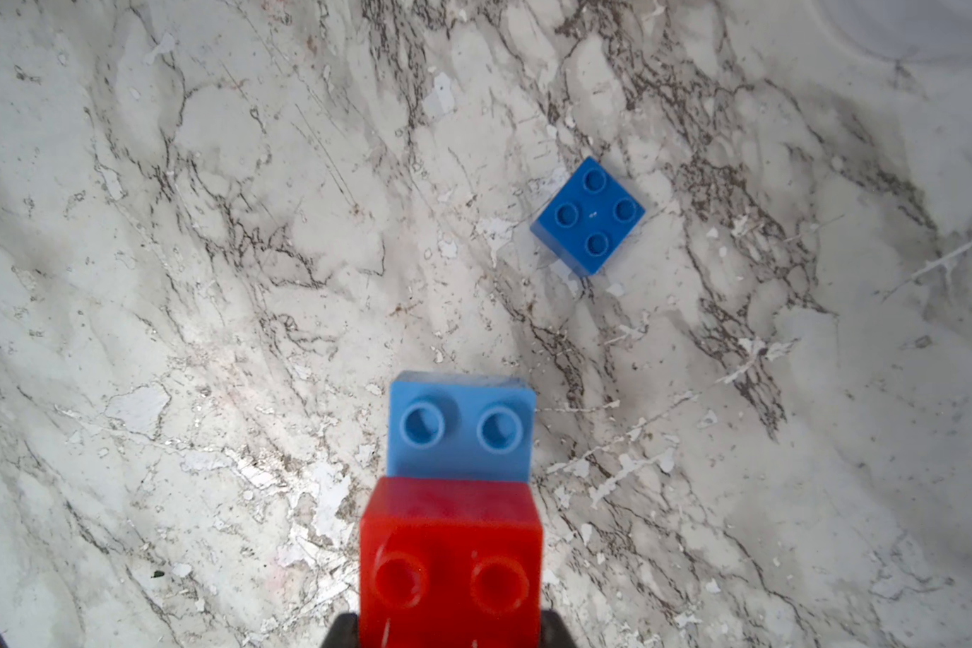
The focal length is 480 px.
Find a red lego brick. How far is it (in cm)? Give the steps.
Position in the image: (452, 537)
Endpoints: (360, 638), (537, 641)
Size in pixels = √((537 − 360)² + (641 − 638)²) = 177 px
Physical size ≈ 3.0 cm
Depth = focal length × physical size ÷ size in pixels = 480 × 3.0 ÷ 177 = 8.1 cm
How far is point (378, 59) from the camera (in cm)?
20.3
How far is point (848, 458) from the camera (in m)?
0.218
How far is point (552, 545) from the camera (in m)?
0.225
